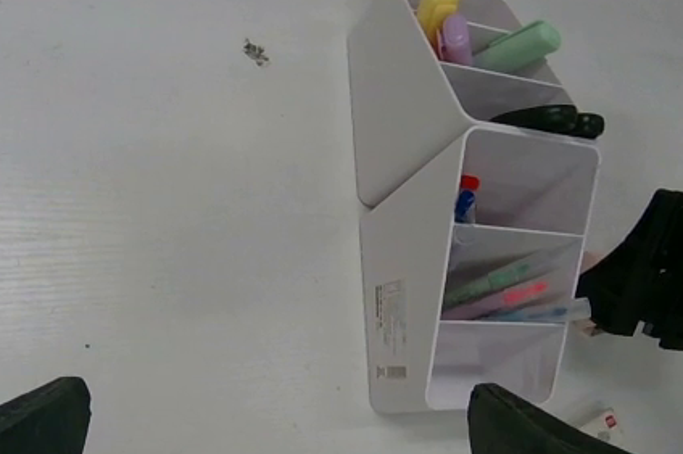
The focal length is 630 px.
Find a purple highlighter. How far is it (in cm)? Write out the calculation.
Position in the image: (456, 45)
Edges: (452, 15), (459, 63)
Span in pixels = √((459 − 452)² + (63 − 15)²) = 49 px
True span ≈ 2.7 cm
Distance from the camera = focal length × true span ÷ span in pixels = 630 × 2.7 ÷ 49 = 34.7 cm
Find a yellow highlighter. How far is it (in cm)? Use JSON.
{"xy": [438, 0], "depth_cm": 36.9}
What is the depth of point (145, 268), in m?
0.390
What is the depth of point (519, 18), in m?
0.550
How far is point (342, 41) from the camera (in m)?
0.476
